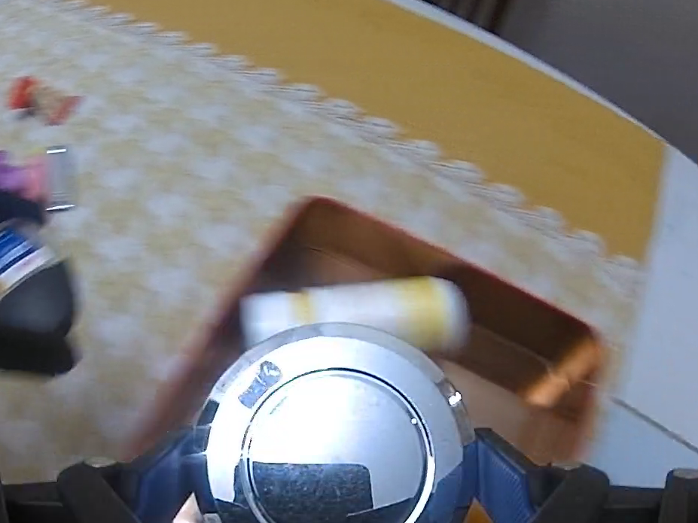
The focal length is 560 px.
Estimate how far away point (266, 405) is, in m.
0.13
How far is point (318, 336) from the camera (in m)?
0.14
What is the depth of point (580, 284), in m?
0.35
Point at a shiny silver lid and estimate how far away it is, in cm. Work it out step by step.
Position in the image: (333, 433)
Edge pixels: (204, 453), (464, 457)
Span in pixels = √((464 - 204)² + (457 - 453)²) = 260 px
True span ≈ 6.1 cm
Depth = focal length × true span / span in pixels = 560 × 6.1 / 260 = 13.1 cm
